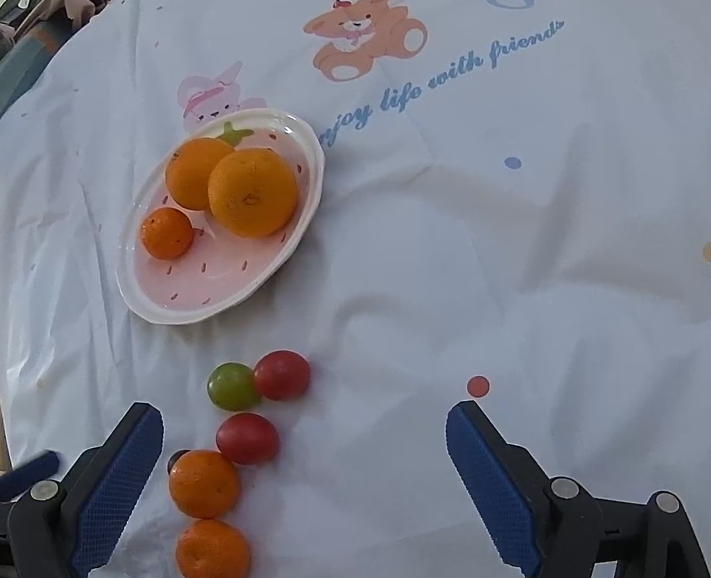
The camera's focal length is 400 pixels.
1. Find the depth of the surface at <604, 307>.
I'd say 178 mm.
2. What's the camera depth reading for the green tomato near <229, 384>?
231 mm.
3. quick q: the pink plate near <189, 294> under 700 mm from the cam?
yes
